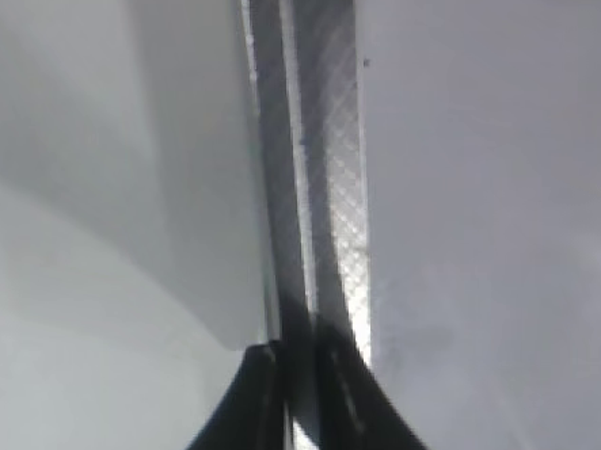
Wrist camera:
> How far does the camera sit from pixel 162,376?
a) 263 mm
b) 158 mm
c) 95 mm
b
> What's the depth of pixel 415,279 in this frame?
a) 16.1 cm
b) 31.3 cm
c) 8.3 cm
a
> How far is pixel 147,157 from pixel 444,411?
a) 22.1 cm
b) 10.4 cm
b
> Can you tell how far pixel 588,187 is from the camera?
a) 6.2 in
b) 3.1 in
a
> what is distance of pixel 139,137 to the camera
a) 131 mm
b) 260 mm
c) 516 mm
a
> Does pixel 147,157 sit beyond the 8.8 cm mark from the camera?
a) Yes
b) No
a
